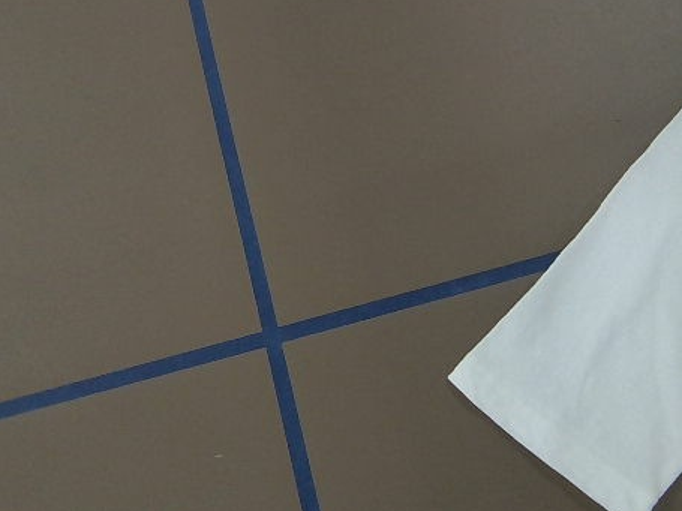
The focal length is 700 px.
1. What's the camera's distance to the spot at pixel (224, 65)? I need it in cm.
approx. 48 centimetres
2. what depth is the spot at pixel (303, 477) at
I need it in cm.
approx. 41 centimetres
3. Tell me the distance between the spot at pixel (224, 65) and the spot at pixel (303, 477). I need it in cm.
approx. 28 centimetres
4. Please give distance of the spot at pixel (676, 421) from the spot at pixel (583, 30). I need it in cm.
approx. 26 centimetres
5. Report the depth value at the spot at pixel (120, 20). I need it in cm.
approx. 50 centimetres
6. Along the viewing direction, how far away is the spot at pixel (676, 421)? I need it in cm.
approx. 40 centimetres
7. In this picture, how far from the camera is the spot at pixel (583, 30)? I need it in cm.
approx. 48 centimetres
